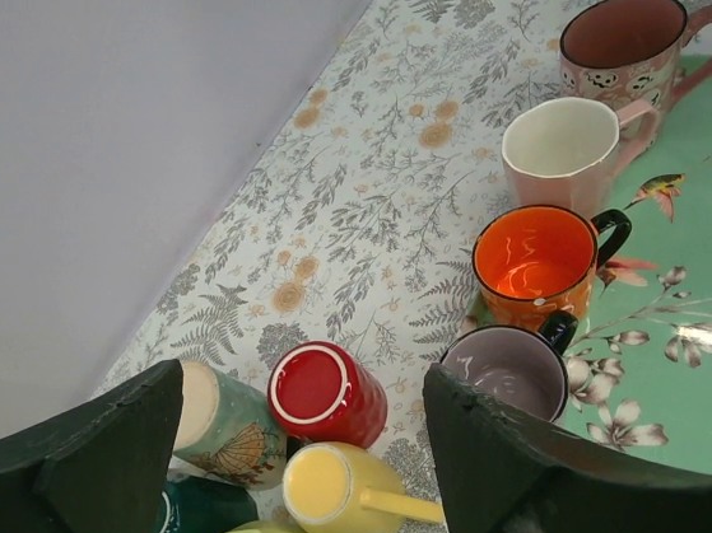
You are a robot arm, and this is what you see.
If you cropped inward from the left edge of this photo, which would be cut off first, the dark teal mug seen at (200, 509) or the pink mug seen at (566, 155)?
the dark teal mug
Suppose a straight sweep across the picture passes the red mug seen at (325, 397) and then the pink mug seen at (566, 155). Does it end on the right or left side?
right
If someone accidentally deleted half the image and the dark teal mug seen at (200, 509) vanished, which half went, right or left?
left
